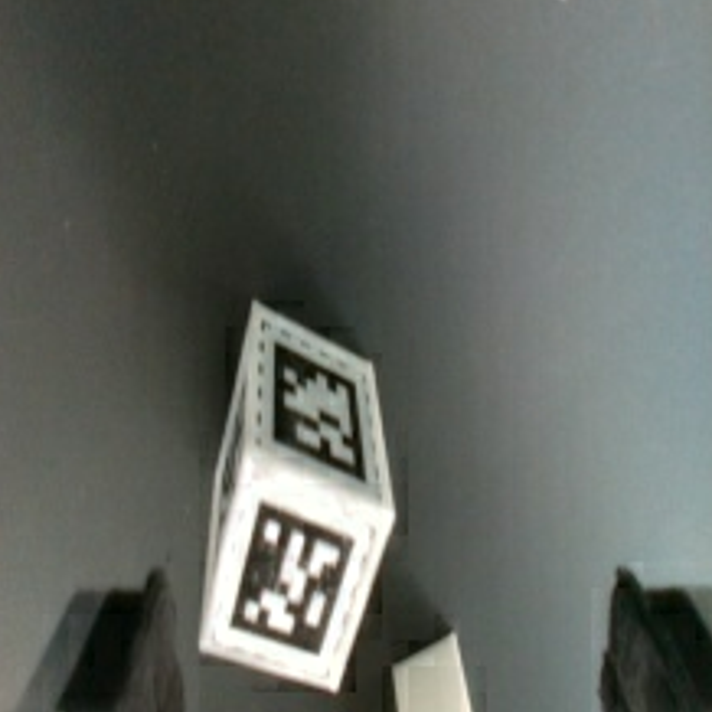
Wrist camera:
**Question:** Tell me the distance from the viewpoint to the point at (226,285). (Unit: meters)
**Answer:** 0.117 meters

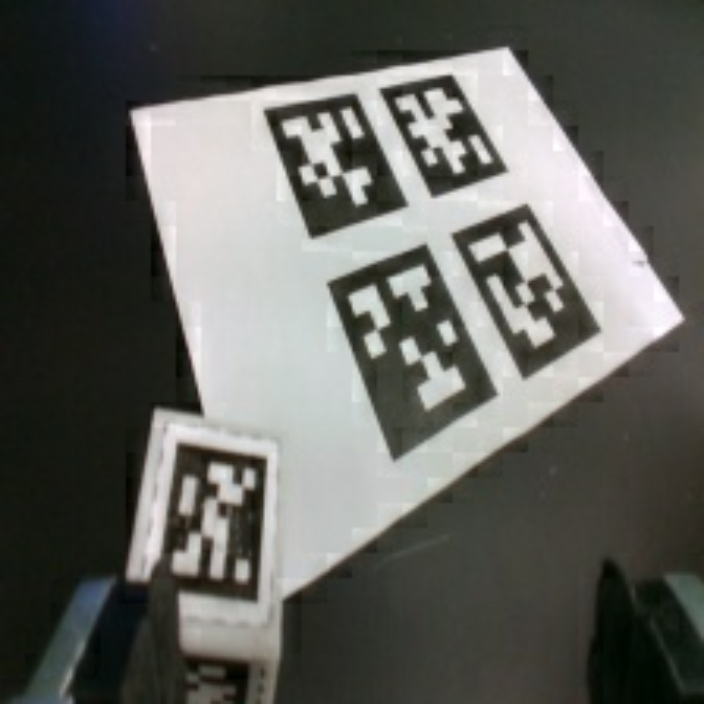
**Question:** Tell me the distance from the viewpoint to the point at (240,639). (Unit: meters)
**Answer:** 0.097 meters

